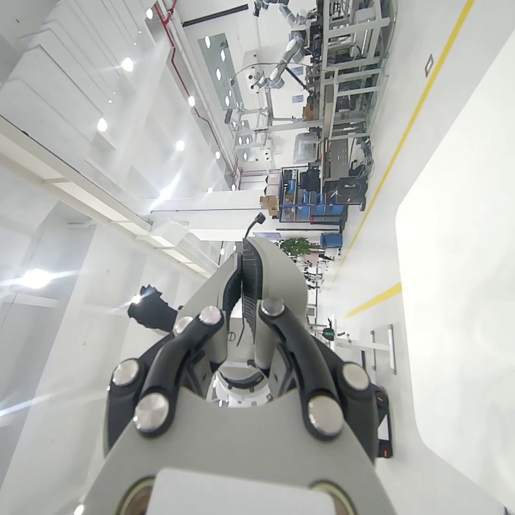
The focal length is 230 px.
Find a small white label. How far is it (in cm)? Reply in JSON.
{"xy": [190, 504], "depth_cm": 4.5}
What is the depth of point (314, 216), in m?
5.131
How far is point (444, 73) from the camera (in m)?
1.699
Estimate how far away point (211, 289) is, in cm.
10.2
